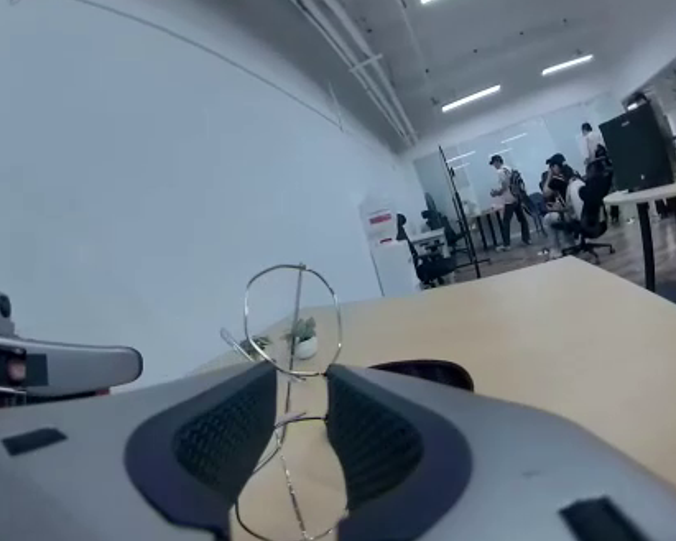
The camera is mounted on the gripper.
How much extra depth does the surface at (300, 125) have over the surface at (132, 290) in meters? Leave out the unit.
1.04

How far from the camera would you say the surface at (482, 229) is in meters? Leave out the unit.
4.41

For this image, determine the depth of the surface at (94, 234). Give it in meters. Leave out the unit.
0.45

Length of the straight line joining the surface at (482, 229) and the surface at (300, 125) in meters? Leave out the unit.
4.13

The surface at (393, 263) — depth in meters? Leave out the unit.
2.20

